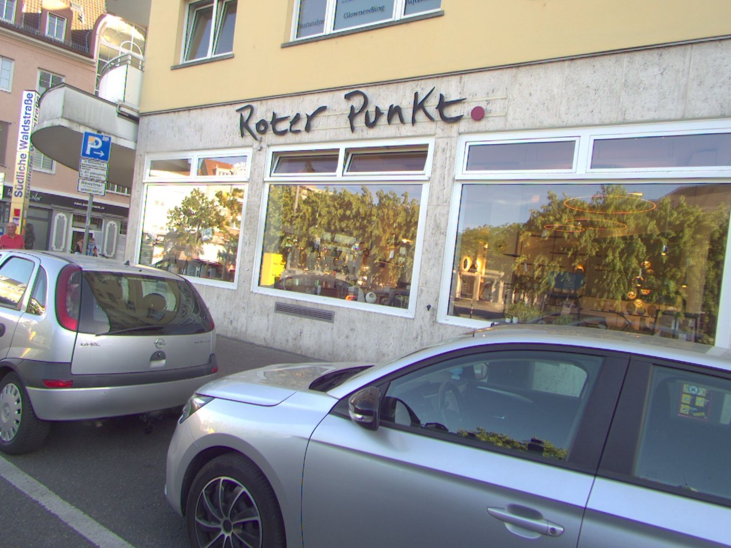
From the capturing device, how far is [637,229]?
1265 cm

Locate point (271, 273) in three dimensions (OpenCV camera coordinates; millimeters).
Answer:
(-1794, -9, 8553)

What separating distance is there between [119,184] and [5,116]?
12019 mm

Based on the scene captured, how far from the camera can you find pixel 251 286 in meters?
8.21

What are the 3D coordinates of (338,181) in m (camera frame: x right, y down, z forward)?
(-0.44, -1.45, 7.38)

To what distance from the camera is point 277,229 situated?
859 centimetres

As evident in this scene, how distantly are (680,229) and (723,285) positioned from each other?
20.5 ft

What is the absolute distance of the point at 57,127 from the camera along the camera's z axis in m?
9.02

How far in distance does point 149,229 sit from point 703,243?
36.5 feet

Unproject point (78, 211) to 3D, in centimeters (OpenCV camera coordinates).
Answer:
(-1564, -329, 2437)

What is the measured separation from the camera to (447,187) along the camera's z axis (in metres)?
6.48

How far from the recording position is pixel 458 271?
21.5ft

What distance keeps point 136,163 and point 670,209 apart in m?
12.8

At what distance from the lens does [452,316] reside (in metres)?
6.38

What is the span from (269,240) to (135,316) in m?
4.96

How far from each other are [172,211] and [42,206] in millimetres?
17661

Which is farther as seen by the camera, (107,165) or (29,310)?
(107,165)

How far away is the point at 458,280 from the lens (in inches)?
267

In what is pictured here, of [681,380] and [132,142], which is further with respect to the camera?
[132,142]

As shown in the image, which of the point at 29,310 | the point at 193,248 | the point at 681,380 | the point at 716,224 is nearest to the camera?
the point at 681,380

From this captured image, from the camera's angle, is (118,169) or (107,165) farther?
(118,169)

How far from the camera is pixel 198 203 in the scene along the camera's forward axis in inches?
448

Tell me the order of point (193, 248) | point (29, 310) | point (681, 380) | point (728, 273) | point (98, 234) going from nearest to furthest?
point (681, 380) → point (29, 310) → point (728, 273) → point (193, 248) → point (98, 234)
